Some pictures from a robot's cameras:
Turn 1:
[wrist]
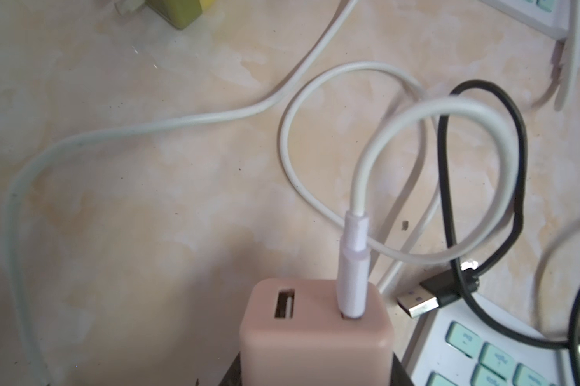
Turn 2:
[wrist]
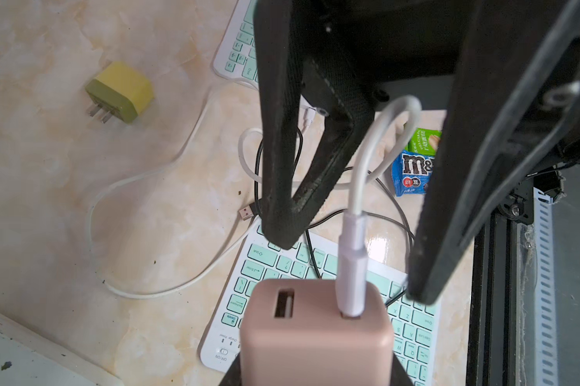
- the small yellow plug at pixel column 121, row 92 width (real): 6.4 cm
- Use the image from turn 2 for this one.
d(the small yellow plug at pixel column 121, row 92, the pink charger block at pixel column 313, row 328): 31.1 cm
